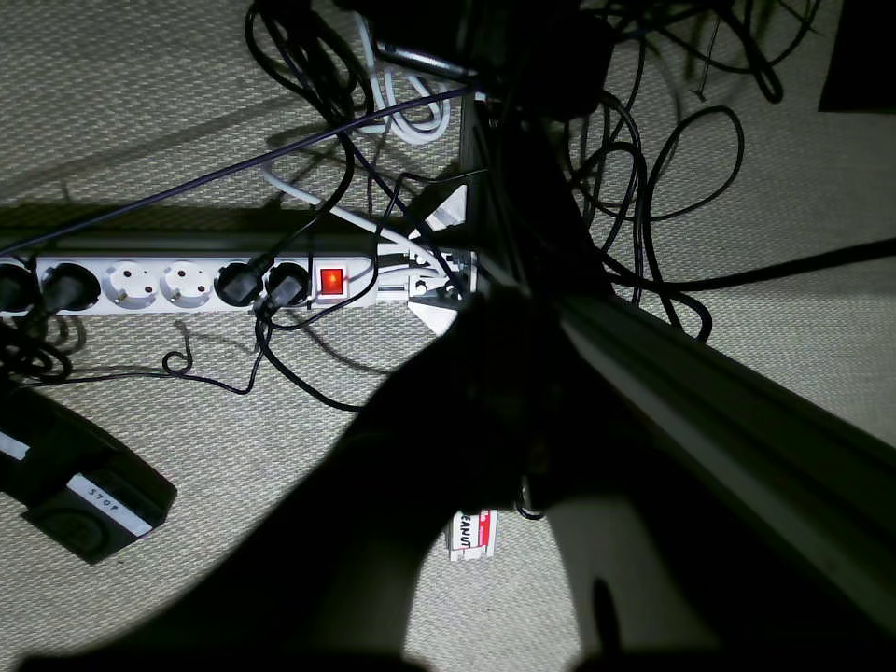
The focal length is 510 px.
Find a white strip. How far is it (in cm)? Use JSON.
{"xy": [88, 491], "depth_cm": 51.1}
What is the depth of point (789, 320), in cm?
77.2
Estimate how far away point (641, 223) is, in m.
0.62
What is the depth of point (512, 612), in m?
0.81
